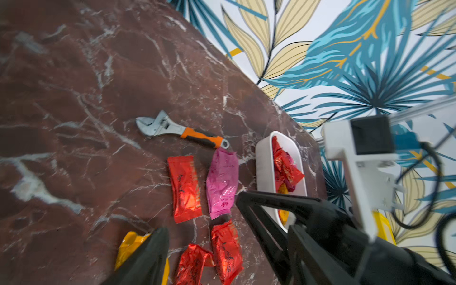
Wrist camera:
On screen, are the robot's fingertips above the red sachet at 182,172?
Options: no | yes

no

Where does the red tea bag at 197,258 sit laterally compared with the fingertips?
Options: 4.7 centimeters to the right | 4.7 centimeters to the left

4.7 centimeters to the left

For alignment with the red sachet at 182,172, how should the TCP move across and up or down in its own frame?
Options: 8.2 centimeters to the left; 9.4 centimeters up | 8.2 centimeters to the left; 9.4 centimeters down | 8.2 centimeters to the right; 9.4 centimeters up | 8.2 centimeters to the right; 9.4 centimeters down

8.2 centimeters to the left; 9.4 centimeters down

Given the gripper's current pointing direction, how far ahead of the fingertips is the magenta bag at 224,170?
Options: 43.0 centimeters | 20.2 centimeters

20.2 centimeters

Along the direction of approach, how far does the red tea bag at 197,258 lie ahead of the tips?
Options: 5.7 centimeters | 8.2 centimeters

8.2 centimeters

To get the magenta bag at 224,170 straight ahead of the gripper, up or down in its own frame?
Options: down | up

down

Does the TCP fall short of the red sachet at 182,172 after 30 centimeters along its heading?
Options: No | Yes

No

